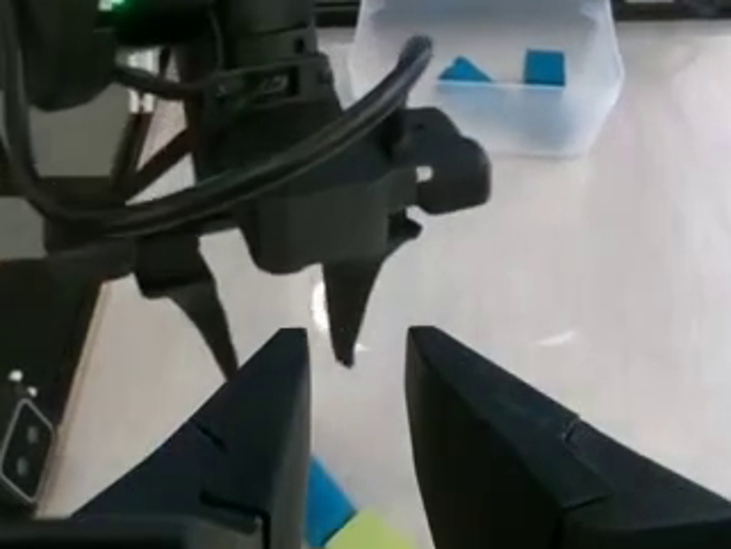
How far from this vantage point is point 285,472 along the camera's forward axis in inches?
2.78

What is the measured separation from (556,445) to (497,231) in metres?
0.44

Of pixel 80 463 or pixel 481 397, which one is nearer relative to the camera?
pixel 481 397

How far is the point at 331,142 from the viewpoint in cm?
22.0

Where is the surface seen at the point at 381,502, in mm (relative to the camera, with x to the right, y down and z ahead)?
(7, 118, 393)

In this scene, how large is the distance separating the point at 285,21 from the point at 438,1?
0.37 meters

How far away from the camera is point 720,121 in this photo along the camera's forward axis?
1.892 feet

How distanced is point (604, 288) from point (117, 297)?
0.31m

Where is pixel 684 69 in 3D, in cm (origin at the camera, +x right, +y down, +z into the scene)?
(25.8, -16.7, 61.8)

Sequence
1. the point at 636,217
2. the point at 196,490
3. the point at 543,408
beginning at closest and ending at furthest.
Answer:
the point at 196,490 → the point at 543,408 → the point at 636,217

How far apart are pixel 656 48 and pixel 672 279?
0.25 metres

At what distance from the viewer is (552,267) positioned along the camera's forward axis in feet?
1.61

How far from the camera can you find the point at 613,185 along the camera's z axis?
53.6 cm

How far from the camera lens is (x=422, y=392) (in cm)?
10.2

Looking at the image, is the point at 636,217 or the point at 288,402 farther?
the point at 636,217

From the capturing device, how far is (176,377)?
0.44m

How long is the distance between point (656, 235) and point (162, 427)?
0.34m

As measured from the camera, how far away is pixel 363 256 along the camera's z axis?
10.01 inches

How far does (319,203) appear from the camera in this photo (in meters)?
0.23

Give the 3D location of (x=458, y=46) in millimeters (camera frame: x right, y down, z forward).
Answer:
(75, -186, 606)

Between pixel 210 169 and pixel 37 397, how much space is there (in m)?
0.21

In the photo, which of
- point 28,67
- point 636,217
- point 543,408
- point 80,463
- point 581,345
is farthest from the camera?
point 636,217

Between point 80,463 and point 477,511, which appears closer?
point 477,511
